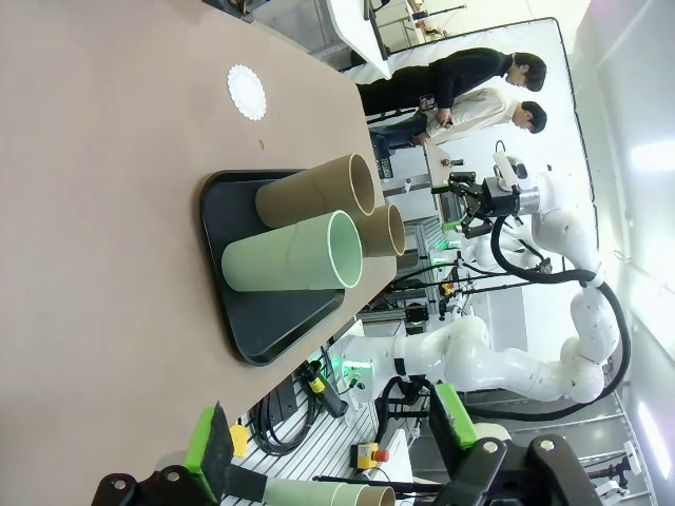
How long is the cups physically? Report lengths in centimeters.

Roughly 17.1 cm.

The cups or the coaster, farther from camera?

The coaster is further.

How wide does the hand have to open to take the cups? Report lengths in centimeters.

About 7.3 cm, judging by the image.

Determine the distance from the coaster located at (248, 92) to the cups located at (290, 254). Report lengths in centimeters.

Around 30.4 cm, point to point.

